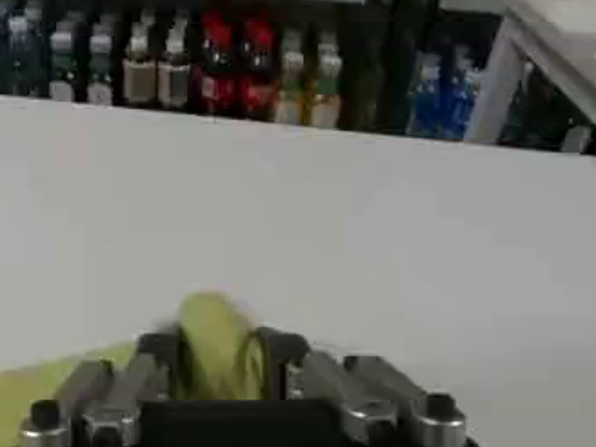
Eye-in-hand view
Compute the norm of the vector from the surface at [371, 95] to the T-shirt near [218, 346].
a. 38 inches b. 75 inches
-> a.
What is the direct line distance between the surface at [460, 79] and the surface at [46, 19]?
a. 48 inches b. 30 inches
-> b.
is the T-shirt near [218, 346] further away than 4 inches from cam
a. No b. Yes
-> b.
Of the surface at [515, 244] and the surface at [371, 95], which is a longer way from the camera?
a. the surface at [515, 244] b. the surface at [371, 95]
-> b.
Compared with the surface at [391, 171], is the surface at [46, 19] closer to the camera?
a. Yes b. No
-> b.
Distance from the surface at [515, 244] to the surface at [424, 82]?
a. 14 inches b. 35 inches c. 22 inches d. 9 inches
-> b.
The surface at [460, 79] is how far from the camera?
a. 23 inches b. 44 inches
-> b.
